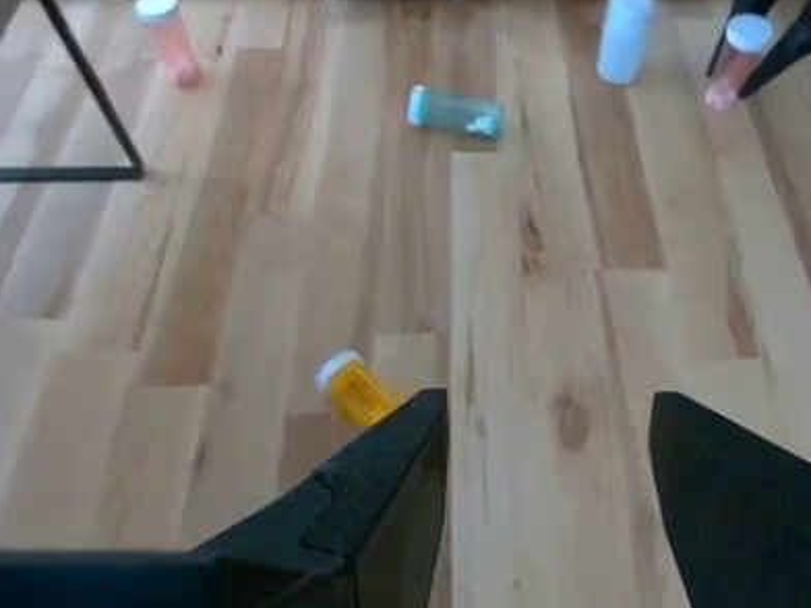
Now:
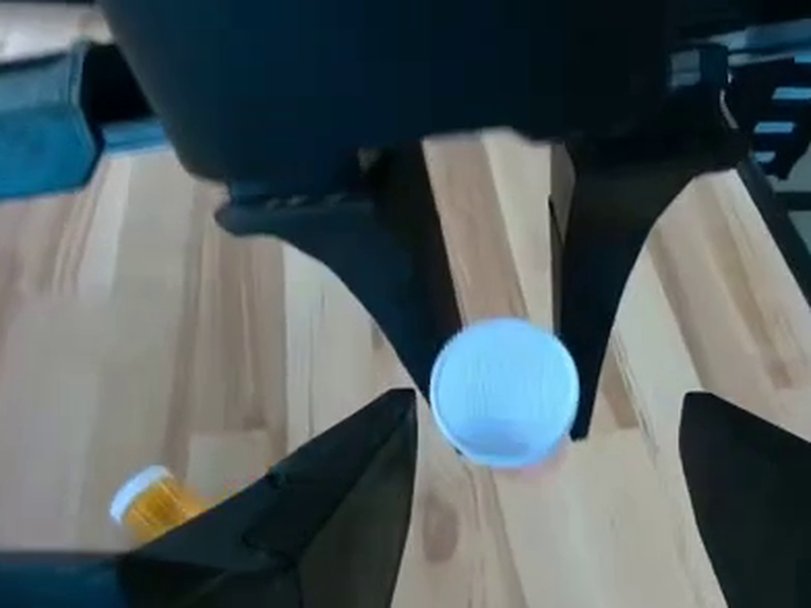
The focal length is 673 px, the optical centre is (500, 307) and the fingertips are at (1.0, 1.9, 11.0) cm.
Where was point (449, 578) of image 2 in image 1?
[581, 463]
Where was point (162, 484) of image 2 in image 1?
[355, 366]
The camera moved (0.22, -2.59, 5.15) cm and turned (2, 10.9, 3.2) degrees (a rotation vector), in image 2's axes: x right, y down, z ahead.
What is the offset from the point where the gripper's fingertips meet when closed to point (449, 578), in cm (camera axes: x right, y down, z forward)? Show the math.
Same point in image 1: (581, 463)
Lens distortion: small
Corrected for the turn = (581, 463) rotated by (-2, -10.9, -3.2) degrees = (462, 486)
Parallax in y = 486 - 578 = -92 px
Pixels from centre = 486 - 307 = 179 px
Depth = (focal length * move down - pixels from centre * move ahead) / parallax = (673 * (-2.59) - 179 * 5.15) / (-92) = (-1743.07 - 921.85) / (-92) = -2664.92 / (-92) = 29.0 cm
Right of the camera = (x - centre x) * depth / focal length = (449 - 500) * 29.0 / 673 = -2.2 cm
Down from the camera = (y - centre y) * depth / focal length = (578 - 307) * 29.0 / 673 = 11.7 cm
From the fingertips = (right, down, depth) - fingertips = (-2.2, 11.7, 29.0) - (1.0, 1.9, 11.0) = (-3.2, 9.8, 18.0) cm
If I closed now, would that point be between the fingertips? no
